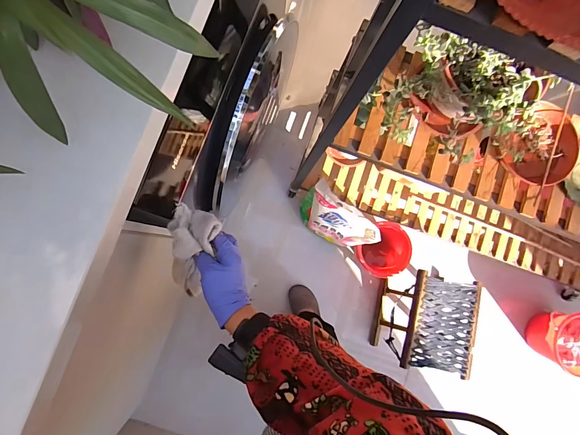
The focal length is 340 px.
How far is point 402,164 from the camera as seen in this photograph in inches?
27.10

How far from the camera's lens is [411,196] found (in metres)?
1.20

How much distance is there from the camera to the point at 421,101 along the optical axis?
68.1cm

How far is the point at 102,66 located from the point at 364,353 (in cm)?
126.8

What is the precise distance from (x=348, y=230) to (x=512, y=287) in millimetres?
823

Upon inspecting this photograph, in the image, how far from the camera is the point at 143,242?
0.60m

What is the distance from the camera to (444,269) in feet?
4.31

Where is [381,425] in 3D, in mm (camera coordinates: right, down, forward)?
(81, 183, 297)

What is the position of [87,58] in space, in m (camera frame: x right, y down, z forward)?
(-0.146, -0.115, 0.244)

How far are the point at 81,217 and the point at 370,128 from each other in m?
0.55

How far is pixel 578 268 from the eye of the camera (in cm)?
123.4

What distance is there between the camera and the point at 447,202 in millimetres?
1197

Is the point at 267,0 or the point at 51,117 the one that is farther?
the point at 267,0

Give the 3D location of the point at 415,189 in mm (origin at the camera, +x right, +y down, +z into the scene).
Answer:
(440, -99, 1185)

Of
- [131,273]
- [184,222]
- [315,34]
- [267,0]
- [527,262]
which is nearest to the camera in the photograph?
[184,222]

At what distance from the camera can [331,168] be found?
3.857ft

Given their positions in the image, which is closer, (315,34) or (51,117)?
(51,117)

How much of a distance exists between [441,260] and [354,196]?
469 mm

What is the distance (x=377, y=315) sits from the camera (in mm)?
1258

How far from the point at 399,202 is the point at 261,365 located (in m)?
0.91

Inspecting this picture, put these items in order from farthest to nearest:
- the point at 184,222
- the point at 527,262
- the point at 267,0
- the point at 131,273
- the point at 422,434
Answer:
the point at 527,262, the point at 267,0, the point at 131,273, the point at 184,222, the point at 422,434

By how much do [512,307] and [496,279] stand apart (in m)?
0.13

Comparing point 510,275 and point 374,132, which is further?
point 510,275
